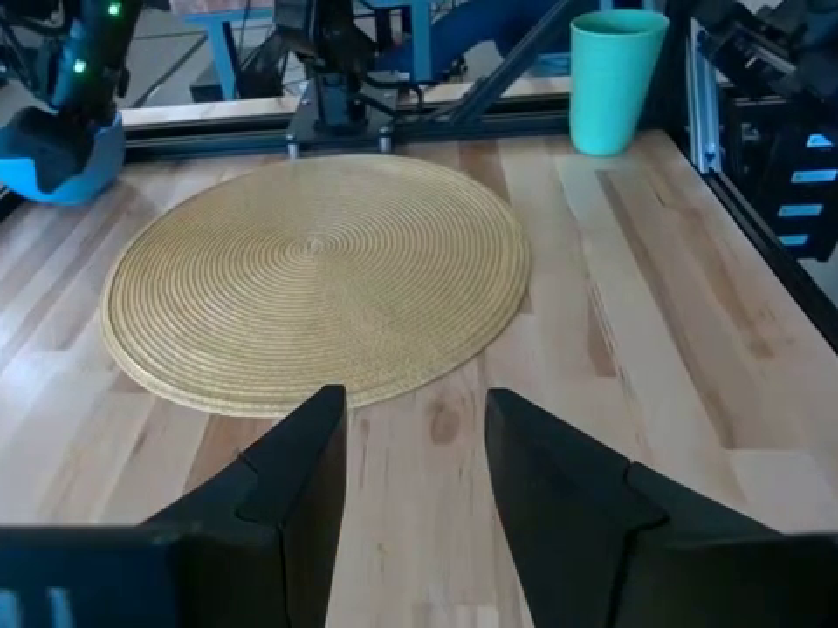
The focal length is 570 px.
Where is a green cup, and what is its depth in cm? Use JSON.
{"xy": [617, 35], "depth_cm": 51.0}
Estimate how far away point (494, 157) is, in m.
0.615
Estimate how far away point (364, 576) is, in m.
0.284
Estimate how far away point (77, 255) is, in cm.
54.7
